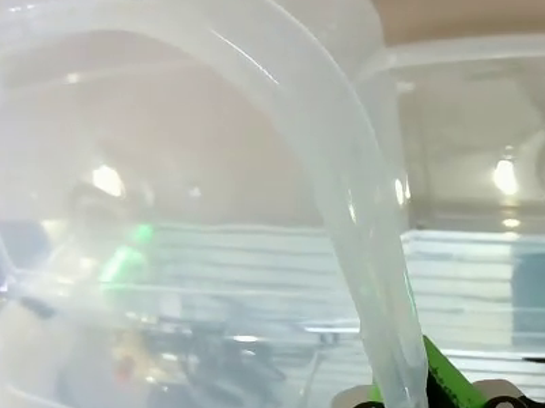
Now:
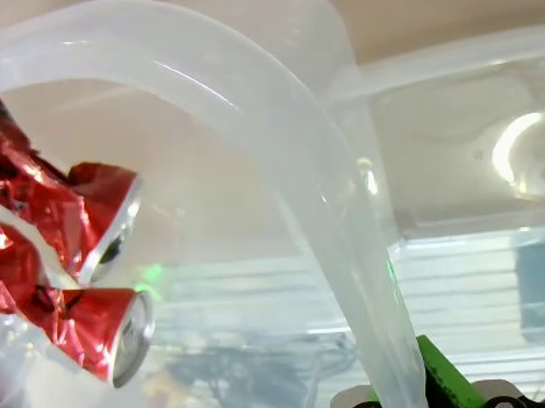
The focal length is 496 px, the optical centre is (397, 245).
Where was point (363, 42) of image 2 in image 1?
[404, 23]
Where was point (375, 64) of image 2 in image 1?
[413, 47]
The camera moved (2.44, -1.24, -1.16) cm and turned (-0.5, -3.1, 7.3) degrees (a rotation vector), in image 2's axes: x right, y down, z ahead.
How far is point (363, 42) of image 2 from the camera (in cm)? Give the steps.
In image 1: (404, 23)
Lens distortion: too large to triangulate
Depth by eye ≈ 30.6 cm
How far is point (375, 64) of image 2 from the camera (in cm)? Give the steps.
In image 1: (413, 47)
Lens distortion: too large to triangulate
Depth by eye ≈ 31.5 cm
